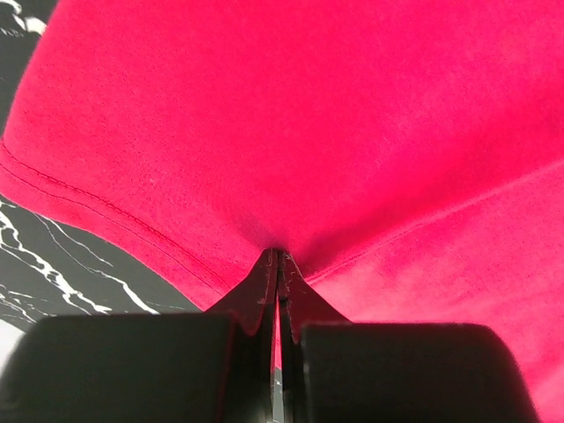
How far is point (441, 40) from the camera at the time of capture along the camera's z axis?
0.09 metres

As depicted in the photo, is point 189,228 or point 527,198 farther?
point 189,228

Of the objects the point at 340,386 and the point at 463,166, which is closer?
the point at 340,386

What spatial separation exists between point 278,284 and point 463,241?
7.6 centimetres

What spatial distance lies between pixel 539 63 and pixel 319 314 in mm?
87

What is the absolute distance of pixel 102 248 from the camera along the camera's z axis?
179 mm

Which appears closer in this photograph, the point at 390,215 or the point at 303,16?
the point at 303,16

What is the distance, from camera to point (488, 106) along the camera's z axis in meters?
0.10

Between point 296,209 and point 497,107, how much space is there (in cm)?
7.4

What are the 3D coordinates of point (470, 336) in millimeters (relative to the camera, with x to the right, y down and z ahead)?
(18, 12, 33)

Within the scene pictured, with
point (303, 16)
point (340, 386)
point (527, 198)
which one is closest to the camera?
point (340, 386)

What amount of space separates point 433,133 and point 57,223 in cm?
17.6

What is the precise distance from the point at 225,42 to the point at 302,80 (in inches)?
1.00

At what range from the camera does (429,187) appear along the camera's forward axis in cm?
12.0

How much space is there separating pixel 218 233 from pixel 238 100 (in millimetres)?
60

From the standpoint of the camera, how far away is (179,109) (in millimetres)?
116

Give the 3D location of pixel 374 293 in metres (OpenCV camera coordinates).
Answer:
(0.042, 0.037, 0.161)

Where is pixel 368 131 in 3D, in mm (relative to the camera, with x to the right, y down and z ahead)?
(28, -27, 112)

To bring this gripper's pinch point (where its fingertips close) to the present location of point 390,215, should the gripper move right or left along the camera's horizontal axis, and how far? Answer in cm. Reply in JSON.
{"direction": "right", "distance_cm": 4.2}

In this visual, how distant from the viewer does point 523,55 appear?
0.09m

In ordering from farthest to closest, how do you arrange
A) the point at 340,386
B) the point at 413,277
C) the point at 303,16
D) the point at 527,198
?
the point at 413,277 → the point at 527,198 → the point at 303,16 → the point at 340,386

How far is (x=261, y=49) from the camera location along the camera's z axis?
0.10 metres

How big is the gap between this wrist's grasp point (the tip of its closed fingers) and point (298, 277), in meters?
0.04

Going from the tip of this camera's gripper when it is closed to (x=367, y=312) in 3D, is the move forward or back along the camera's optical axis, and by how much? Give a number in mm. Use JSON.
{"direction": "forward", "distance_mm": 20}

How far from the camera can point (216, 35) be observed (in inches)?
3.93

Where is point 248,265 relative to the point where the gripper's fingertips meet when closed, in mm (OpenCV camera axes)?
(-14, 4, 10)

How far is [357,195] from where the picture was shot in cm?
12.7
